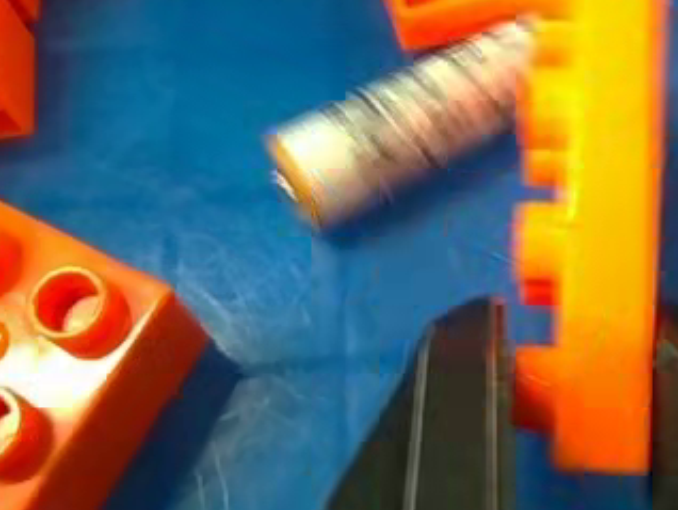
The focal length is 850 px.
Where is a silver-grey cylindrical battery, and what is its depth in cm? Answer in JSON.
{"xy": [346, 154], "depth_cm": 11.7}
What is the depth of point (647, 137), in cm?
8.9
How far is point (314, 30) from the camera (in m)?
0.139
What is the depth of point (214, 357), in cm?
11.7
